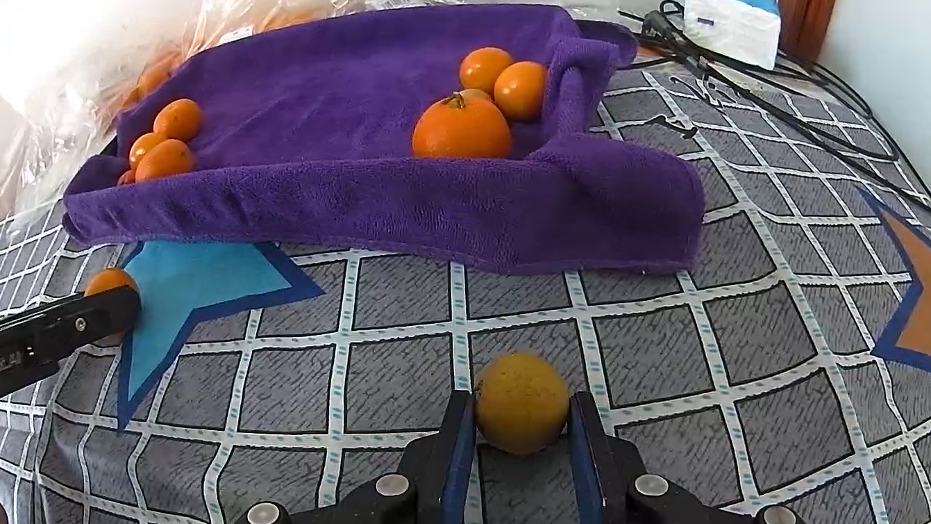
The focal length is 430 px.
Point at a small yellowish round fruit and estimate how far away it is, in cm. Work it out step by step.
Pixel: (522, 400)
Opposite edges: (522, 353), (522, 454)
Span in pixels = 454 - 353 = 101 px
Physical span ≈ 2.8 cm
Distance from the camera = focal length * physical span / span in pixels = 430 * 2.8 / 101 = 11.9 cm
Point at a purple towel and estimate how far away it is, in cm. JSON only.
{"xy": [573, 212], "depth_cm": 14.6}
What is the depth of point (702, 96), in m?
0.247
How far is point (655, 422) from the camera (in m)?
0.124
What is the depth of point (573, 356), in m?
0.138
